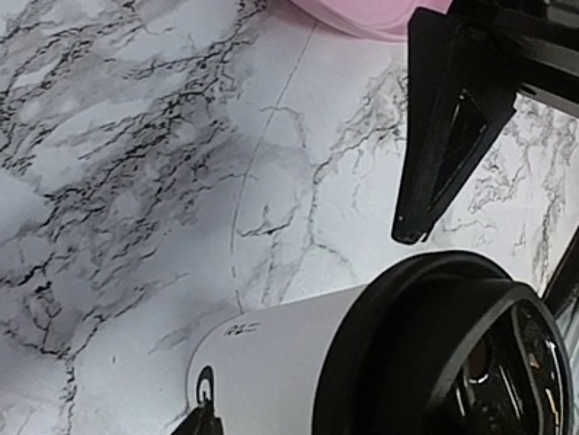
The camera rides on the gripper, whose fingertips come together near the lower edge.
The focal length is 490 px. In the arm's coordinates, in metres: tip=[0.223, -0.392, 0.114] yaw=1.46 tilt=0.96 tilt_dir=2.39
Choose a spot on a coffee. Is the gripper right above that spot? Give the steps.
Coffee: at (287, 399)
Going straight down, the gripper lands at: (340, 430)
Offset right in the picture ≈ 0.003 m
Offset up in the picture ≈ 0.004 m
Picture right, in the arm's axes = (cos(yaw), sin(yaw)) = (cos(1.46), sin(1.46)) = (0.111, 0.994)
Picture up, in the arm's axes = (-sin(yaw), cos(yaw)) = (-0.994, 0.111)
Move = offset right × picture right + offset up × picture up = 0.003 × (0.111, 0.994) + 0.004 × (-0.994, 0.111) = (-0.004, 0.003) m
Target = tip + move = (0.223, -0.392) + (-0.004, 0.003) = (0.219, -0.389) m
Length of the move = √((-0.004)² + 0.003²) = 0.005 m
Lined up (within 0.02 m)? 0.005 < 0.02, so yes
